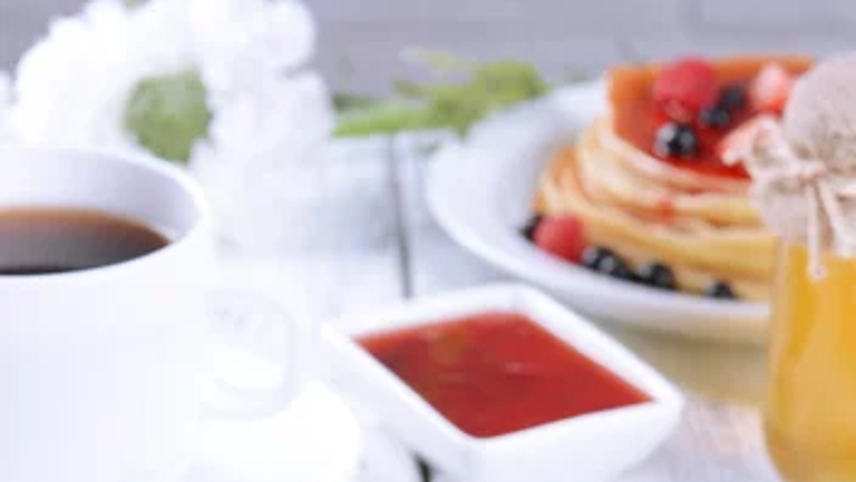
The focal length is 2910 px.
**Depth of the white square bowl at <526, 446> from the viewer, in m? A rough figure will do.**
That's 0.74 m.

